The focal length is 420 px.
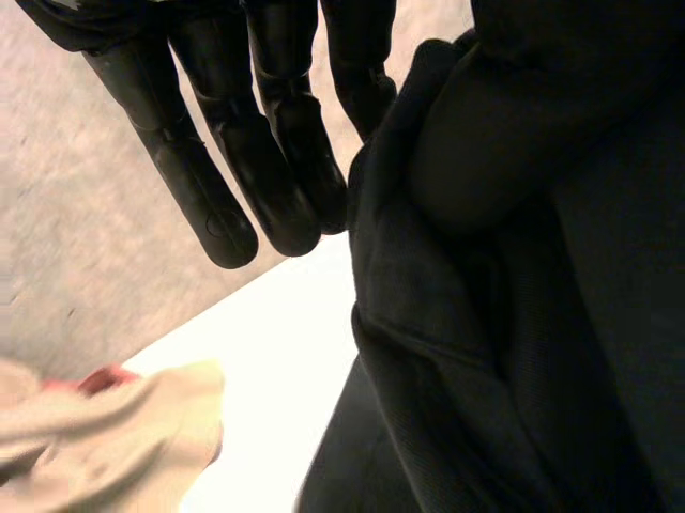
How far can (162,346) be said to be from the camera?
23.61 inches

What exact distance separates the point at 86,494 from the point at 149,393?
113 mm

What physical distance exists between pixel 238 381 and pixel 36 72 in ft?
1.540

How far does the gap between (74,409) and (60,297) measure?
298 millimetres

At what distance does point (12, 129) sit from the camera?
1.699 ft

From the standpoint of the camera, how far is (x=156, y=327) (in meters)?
0.630

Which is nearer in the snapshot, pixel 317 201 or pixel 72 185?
pixel 317 201

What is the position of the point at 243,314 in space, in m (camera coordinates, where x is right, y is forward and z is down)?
(-0.135, 0.569, 0.074)

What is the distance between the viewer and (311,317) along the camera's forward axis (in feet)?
1.543

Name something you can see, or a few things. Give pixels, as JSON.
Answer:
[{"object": "cloth", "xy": [514, 320]}]

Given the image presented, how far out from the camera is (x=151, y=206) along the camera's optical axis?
2.002 feet

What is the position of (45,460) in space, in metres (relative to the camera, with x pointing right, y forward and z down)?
(-0.202, 0.282, 0.136)

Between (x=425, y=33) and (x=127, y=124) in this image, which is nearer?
(x=127, y=124)

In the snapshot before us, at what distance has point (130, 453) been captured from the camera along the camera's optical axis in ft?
0.961

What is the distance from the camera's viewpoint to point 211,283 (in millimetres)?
667

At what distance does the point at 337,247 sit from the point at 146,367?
32.0 centimetres

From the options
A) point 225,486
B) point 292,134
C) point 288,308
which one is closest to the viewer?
point 292,134

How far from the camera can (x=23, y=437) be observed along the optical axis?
11.47 inches
